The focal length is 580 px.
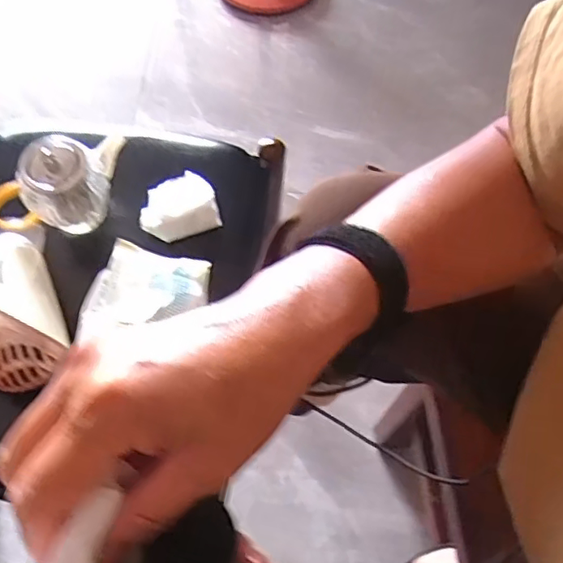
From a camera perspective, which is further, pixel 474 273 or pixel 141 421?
pixel 474 273

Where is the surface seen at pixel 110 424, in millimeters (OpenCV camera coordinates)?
(-57, 48, 195)

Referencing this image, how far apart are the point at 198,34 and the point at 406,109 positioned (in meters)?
0.552

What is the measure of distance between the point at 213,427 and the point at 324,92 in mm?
1297

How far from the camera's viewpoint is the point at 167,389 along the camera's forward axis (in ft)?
0.672

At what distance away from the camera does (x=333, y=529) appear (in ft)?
3.143

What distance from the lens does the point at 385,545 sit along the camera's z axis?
0.895 metres

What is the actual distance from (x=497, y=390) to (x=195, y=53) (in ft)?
4.010

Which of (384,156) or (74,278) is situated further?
(384,156)

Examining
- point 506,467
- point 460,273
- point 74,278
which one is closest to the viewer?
point 460,273

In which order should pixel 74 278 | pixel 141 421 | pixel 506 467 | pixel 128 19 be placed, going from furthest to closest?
pixel 128 19
pixel 74 278
pixel 506 467
pixel 141 421

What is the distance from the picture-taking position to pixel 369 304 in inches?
10.13

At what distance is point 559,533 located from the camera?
326 mm

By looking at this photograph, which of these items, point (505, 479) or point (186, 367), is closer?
point (186, 367)

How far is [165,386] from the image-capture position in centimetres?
20.5

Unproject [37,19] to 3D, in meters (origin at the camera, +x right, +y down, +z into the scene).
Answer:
(-0.656, -0.704, 1.568)

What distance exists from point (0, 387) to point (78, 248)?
189 mm

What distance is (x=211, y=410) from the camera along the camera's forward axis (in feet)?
0.696

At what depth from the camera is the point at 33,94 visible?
4.588 ft

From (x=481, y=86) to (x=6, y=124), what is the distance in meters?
1.157

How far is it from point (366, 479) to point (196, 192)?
60.2cm

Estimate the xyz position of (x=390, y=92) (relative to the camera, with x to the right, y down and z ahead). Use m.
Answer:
(0.275, -0.475, 1.469)

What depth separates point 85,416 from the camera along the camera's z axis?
194mm
